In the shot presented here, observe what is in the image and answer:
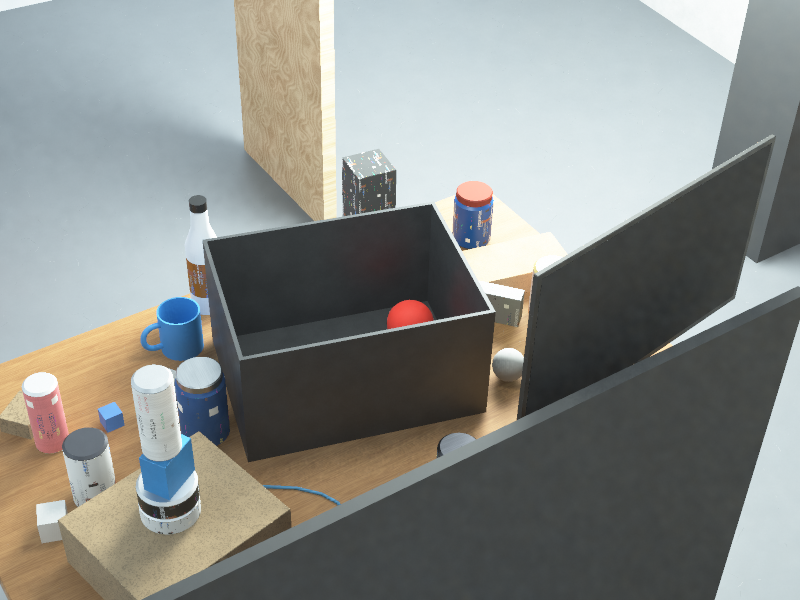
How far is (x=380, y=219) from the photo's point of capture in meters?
2.121

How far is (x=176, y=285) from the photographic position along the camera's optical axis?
3374mm

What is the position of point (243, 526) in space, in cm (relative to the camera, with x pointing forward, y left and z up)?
(175.2, 21.9, -31.8)

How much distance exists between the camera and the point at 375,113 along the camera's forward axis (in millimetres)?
4057

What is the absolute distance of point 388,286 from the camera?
7.295 feet

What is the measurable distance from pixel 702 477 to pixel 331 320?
27.24 inches

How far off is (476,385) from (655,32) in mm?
2847

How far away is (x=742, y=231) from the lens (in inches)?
79.98

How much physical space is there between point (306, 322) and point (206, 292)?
184 millimetres

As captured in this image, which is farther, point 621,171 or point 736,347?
point 621,171

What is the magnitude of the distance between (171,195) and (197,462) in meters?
1.963

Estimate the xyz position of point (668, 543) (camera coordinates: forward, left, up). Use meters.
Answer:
(2.120, -0.455, -0.413)

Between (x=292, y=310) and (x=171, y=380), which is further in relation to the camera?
(x=292, y=310)

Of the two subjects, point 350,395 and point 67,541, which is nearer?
point 67,541

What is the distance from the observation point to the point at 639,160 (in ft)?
12.737

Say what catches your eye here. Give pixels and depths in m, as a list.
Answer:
- mug (177, 329): 2.097 m
- jar (473, 214): 2.337 m

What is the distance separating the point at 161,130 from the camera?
3.954 m

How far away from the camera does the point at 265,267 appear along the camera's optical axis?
2112 mm
